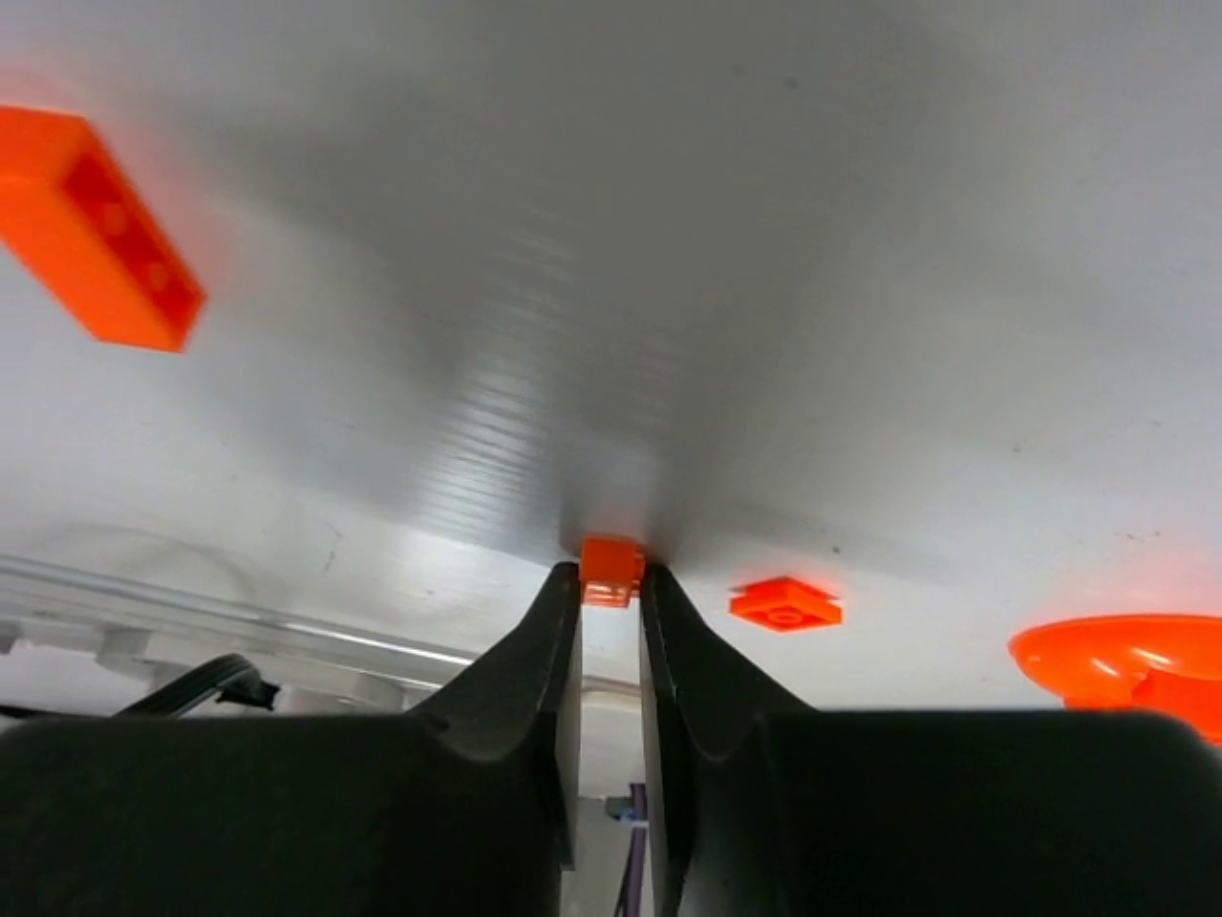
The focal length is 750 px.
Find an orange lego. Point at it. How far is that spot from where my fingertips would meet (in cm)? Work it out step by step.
Where the fingertips would meet: pixel (610, 577), depth ≈ 14.9 cm
Orange lego: pixel (79, 228), depth ≈ 6.3 cm
Ahead = object depth - fingertip depth = 6.3 - 14.9 = -8.6 cm
Right of the fingertips ≈ -4.3 cm
Down from the fingertips ≈ -4.2 cm
Distance = √(ahead² + right² + down²) = √((-8.6)² + (-4.3)² + (-4.2)²) = 10.5 cm
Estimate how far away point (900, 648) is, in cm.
17.5
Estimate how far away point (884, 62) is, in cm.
4.8
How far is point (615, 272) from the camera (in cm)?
7.0
